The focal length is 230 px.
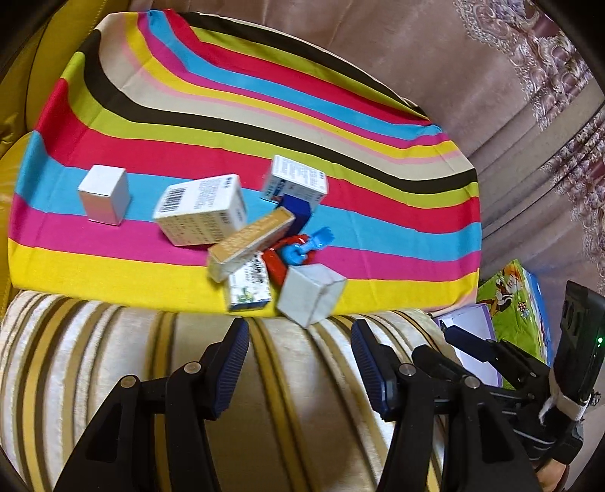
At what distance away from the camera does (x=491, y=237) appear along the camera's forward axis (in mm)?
839

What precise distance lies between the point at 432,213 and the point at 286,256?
15.87 inches

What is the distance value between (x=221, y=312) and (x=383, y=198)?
34.0 centimetres

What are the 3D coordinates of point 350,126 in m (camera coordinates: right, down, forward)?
(0.128, -0.333, 0.497)

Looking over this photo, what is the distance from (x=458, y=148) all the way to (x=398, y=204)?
33.4 centimetres

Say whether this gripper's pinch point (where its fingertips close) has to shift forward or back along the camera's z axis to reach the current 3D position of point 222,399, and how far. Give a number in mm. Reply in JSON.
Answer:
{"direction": "back", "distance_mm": 61}

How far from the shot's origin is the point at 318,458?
3.48 inches

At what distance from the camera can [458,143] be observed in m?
0.510

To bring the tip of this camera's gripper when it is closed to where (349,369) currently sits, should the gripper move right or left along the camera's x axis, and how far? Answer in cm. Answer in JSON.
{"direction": "right", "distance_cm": 3.5}

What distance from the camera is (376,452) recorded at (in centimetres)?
9.6

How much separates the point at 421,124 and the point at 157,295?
0.768 metres

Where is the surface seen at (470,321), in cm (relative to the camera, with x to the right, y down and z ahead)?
(44.1, 15.3, 46.3)

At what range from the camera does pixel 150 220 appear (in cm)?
18.7

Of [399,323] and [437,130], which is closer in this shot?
[399,323]

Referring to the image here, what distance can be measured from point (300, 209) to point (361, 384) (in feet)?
0.505

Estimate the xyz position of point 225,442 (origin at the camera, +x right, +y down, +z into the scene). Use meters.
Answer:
(-0.035, 0.086, 0.083)

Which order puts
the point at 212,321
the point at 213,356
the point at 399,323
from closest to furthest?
1. the point at 213,356
2. the point at 212,321
3. the point at 399,323

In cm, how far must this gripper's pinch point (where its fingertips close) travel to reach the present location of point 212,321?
6.7

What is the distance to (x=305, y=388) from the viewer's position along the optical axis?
123mm

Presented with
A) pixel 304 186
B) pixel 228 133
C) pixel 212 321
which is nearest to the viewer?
pixel 212 321

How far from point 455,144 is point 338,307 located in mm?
645

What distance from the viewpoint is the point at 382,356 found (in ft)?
0.270

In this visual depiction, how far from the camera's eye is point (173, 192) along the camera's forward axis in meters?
0.167

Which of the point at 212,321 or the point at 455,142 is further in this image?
the point at 455,142

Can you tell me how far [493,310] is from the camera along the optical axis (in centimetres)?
58.6

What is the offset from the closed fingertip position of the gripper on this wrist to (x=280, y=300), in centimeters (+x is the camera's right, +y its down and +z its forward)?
(-1.4, -0.3, 5.8)
